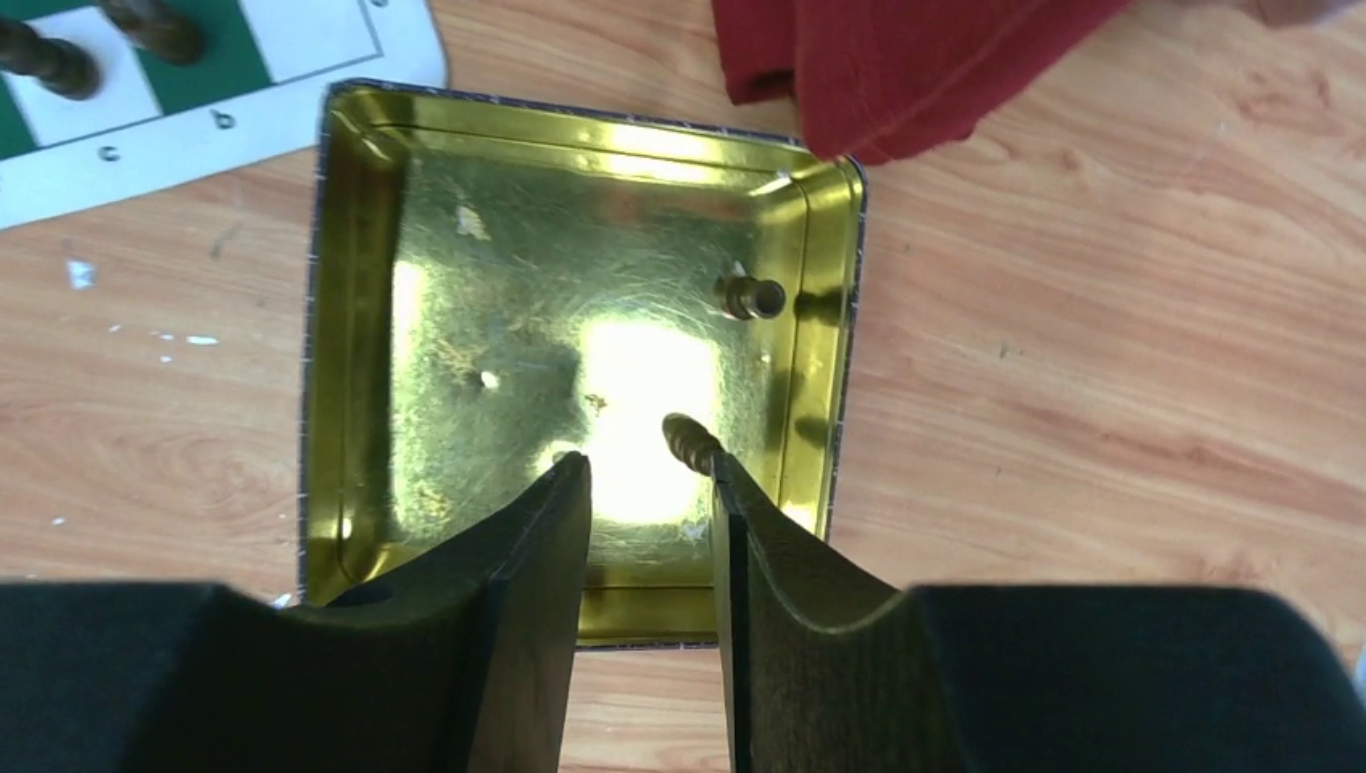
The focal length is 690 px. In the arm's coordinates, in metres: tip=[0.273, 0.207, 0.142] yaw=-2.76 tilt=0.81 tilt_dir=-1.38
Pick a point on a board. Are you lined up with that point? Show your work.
Board: at (177, 124)
Spot straight below the gripper: (600, 409)
Offset right in the image ≈ -0.141 m
Offset up in the image ≈ 0.100 m
Image right, in the arm's axes = (cos(yaw), sin(yaw)) = (cos(-2.76), sin(-2.76)) = (-0.928, -0.372)
Image up, in the arm's axes = (-sin(yaw), cos(yaw)) = (0.372, -0.928)
Move = offset right × image right + offset up × image up = -0.141 × (-0.928, -0.372) + 0.100 × (0.372, -0.928) = (0.168, -0.040) m
New position = tip + move = (0.273, 0.207) + (0.168, -0.040) = (0.441, 0.167) m
Length of the move = √(0.168² + (-0.040)²) = 0.173 m
Lined up (within 0.02 m)? 0.173 ≥ 0.02, so no
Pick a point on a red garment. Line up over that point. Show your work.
Red garment: at (898, 68)
Spot straight below the gripper: (600, 409)
Offset right in the image ≈ 0.044 m
Offset up in the image ≈ 0.079 m
Image right, in the arm's axes = (cos(yaw), sin(yaw)) = (cos(-2.76), sin(-2.76)) = (-0.928, -0.372)
Image up, in the arm's axes = (-sin(yaw), cos(yaw)) = (0.372, -0.928)
Move = offset right × image right + offset up × image up = 0.044 × (-0.928, -0.372) + 0.079 × (0.372, -0.928) = (-0.011, -0.090) m
New position = tip + move = (0.273, 0.207) + (-0.011, -0.090) = (0.262, 0.117) m
Length of the move = √((-0.011)² + (-0.090)²) = 0.091 m
Lined up before moving (within 0.02 m)? 0.091 ≥ 0.02, so no
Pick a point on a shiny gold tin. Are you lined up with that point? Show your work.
Shiny gold tin: at (538, 234)
Spot straight below the gripper: (600, 409)
Offset right in the image ≈ -0.023 m
Offset up in the image ≈ 0.067 m
Image right, in the arm's axes = (cos(yaw), sin(yaw)) = (cos(-2.76), sin(-2.76)) = (-0.928, -0.372)
Image up, in the arm's axes = (-sin(yaw), cos(yaw)) = (0.372, -0.928)
Move = offset right × image right + offset up × image up = -0.023 × (-0.928, -0.372) + 0.067 × (0.372, -0.928) = (0.046, -0.054) m
New position = tip + move = (0.273, 0.207) + (0.046, -0.054) = (0.319, 0.153) m
Length of the move = √(0.046² + (-0.054)²) = 0.071 m
Lined up (within 0.02 m)? 0.071 ≥ 0.02, so no
